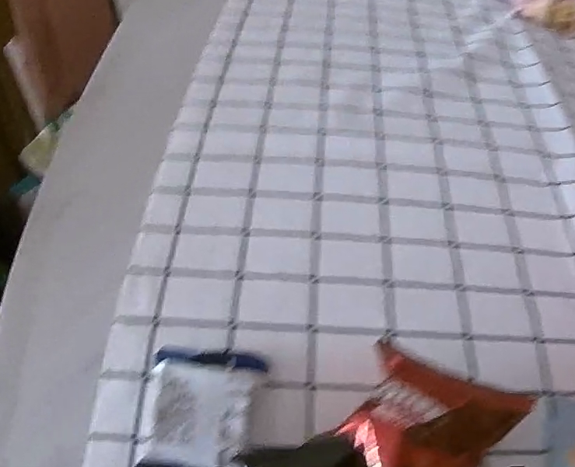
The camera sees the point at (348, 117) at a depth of 48.4 cm.
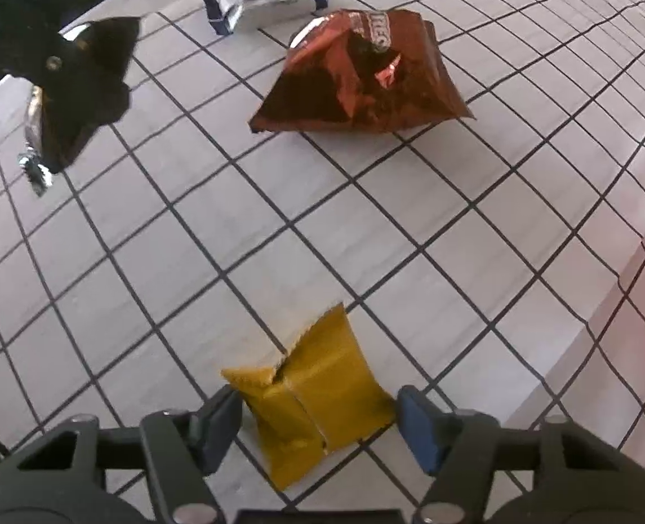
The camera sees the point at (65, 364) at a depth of 16.5 cm.
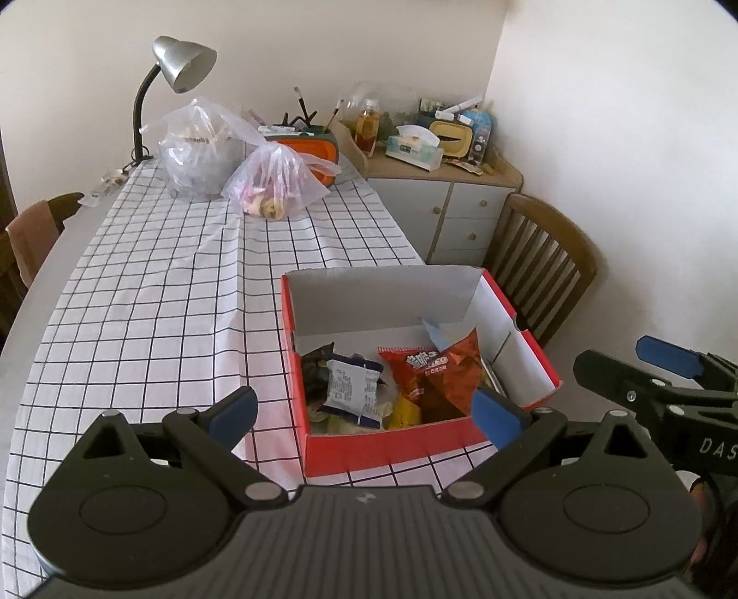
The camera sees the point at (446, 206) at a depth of 104.5 cm.
